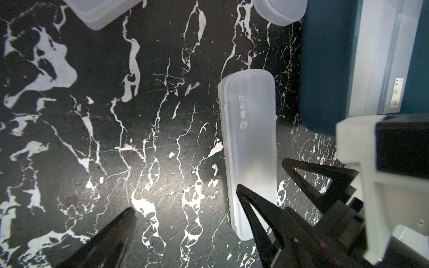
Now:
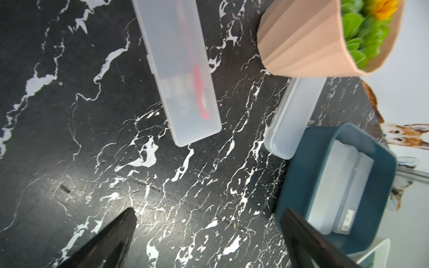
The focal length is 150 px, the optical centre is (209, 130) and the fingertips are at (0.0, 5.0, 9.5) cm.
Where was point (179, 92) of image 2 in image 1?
out of view
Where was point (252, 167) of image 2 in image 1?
[248, 52]
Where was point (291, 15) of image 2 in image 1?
out of view
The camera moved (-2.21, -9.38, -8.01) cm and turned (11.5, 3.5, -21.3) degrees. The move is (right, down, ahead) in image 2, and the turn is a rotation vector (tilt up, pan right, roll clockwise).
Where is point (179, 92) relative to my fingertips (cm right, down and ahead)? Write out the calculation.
In image 1: out of view, so can't triangulate
Estimated depth ≈ 18.1 cm
Right of the camera ≈ -3.6 cm
Down from the camera ≈ -4.3 cm
From the fingertips = (right, down, depth) - fingertips = (-3.6, -4.3, 18.1) - (0.0, 5.0, 9.5) = (-3.6, -9.3, 8.6) cm
Between the fingers? no
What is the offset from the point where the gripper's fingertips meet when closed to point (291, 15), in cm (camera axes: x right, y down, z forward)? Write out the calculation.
In image 1: out of view, so can't triangulate
Estimated depth ≈ 17.0 cm
Right of the camera ≈ 9.3 cm
Down from the camera ≈ -12.2 cm
From the fingertips = (right, down, depth) - fingertips = (9.3, -12.2, 17.0) - (0.0, 5.0, 9.5) = (9.3, -17.2, 7.5) cm
Between the fingers? no
